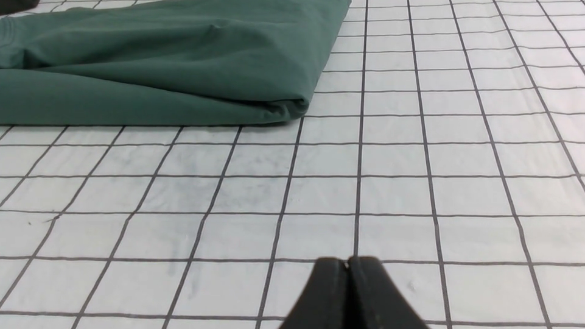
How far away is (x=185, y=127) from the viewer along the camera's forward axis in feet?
1.472

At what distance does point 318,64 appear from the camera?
46.4cm

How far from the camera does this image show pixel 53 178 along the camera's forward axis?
40.6 centimetres

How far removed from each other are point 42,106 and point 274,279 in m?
0.260

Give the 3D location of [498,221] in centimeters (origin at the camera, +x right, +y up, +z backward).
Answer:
(12.5, -3.5, -32.9)

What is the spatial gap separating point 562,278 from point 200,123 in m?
0.281

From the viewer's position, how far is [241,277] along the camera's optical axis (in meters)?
0.314

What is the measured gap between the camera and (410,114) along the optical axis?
43.5 centimetres

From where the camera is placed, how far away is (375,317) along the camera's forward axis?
88mm

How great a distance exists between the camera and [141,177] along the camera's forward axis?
399 mm

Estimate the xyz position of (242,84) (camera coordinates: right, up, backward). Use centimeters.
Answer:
(-3.8, 6.1, -42.4)

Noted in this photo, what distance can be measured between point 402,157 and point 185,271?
0.168 metres

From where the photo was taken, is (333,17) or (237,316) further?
(333,17)

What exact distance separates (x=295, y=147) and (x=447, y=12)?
0.950 feet

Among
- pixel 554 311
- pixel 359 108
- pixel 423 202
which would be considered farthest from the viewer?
pixel 359 108

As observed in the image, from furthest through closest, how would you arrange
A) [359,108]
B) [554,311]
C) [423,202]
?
[359,108], [423,202], [554,311]

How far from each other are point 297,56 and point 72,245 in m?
0.214

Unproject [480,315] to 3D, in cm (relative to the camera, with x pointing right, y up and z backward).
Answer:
(9.5, -7.7, -27.7)

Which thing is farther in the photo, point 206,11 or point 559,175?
point 206,11

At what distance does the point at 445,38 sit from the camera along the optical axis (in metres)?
0.542

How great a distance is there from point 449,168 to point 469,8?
11.66 inches

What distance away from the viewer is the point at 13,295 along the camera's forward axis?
323 millimetres

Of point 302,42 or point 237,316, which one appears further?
point 302,42
